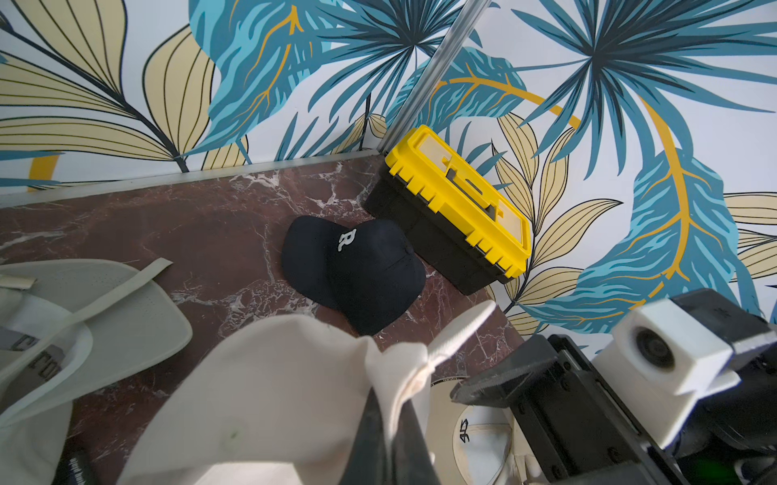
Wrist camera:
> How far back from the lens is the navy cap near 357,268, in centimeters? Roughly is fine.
43
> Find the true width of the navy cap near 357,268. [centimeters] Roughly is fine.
17
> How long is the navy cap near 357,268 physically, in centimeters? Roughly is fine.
24
